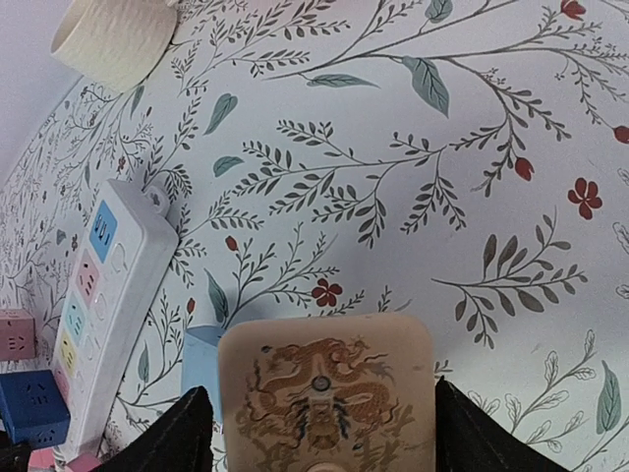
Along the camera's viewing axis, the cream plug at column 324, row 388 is three inches out.
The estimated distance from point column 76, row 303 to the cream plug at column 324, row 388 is nine inches.
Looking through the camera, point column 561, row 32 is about five inches away.
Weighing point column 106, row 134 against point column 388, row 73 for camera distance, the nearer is point column 388, row 73.
